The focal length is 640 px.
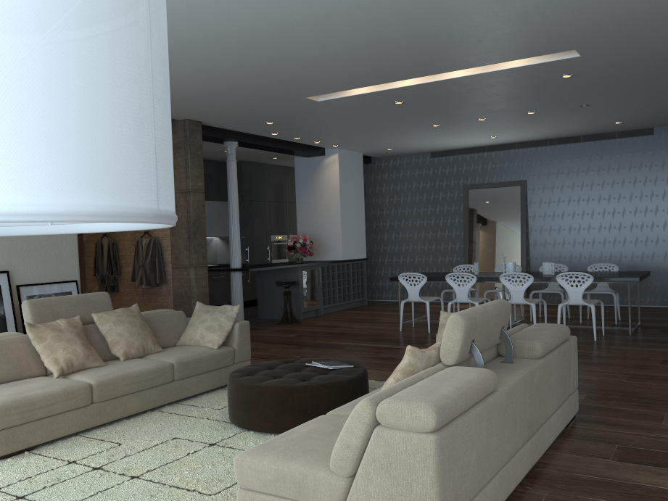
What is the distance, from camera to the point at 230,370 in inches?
230

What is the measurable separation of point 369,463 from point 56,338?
3.23 meters

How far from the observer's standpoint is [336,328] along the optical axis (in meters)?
9.62

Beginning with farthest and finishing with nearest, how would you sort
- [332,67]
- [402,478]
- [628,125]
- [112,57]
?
[628,125]
[332,67]
[402,478]
[112,57]

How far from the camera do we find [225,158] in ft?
41.5

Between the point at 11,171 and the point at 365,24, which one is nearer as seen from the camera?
the point at 11,171

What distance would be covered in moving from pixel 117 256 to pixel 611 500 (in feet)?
26.0

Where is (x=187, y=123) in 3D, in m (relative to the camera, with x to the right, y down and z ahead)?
(-1.94, -1.68, 8.54)

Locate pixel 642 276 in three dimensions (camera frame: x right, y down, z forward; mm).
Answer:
(3864, 328, 8079)

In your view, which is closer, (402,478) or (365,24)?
(402,478)

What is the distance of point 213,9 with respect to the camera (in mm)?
4592

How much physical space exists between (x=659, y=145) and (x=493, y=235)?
3.14 m

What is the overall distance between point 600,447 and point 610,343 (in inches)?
155

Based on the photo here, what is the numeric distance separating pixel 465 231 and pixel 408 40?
7.28 meters

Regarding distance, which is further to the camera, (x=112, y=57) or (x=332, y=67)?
(x=332, y=67)

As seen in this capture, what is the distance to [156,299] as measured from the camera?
9116 mm

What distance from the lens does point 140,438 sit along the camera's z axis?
14.4 feet

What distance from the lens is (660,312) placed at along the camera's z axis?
33.2ft

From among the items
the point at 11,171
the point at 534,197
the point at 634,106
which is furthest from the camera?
the point at 534,197

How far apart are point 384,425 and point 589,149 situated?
33.1 feet

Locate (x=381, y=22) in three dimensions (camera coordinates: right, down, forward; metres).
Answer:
(0.36, -1.77, 5.00)

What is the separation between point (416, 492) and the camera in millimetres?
2423

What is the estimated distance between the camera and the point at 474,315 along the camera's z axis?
10.6ft
